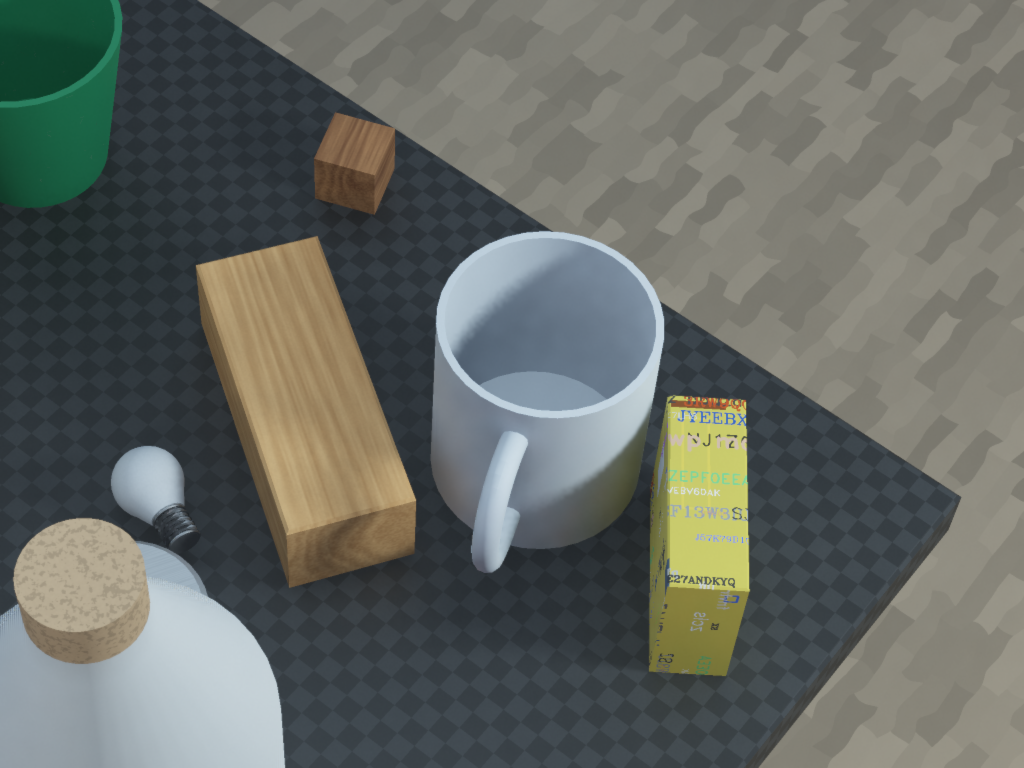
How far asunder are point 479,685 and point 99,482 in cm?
17.0

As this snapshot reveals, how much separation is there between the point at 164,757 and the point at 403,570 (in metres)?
0.334

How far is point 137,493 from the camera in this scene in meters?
0.895

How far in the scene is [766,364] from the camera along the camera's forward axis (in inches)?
74.95

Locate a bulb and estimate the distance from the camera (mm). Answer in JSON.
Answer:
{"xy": [155, 495], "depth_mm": 895}

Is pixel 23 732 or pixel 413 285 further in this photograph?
pixel 413 285

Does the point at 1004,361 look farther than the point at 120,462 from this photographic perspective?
Yes

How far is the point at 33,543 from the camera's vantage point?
55.2 cm

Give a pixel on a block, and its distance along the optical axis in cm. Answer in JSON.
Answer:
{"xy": [306, 412], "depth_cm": 89.6}

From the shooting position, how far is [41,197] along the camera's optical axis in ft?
3.246

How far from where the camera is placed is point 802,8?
2122mm

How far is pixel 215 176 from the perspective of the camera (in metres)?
1.010

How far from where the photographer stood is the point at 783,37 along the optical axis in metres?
2.101

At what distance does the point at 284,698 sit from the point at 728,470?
184mm

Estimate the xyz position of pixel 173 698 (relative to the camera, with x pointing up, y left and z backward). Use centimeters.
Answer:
(-7.6, 8.2, -57.5)

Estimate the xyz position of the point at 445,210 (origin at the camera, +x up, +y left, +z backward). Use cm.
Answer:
(7.3, 2.8, -100.6)

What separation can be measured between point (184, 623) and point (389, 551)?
32.0 cm

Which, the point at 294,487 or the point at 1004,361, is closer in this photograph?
the point at 294,487

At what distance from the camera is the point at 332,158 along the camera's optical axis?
3.232 ft
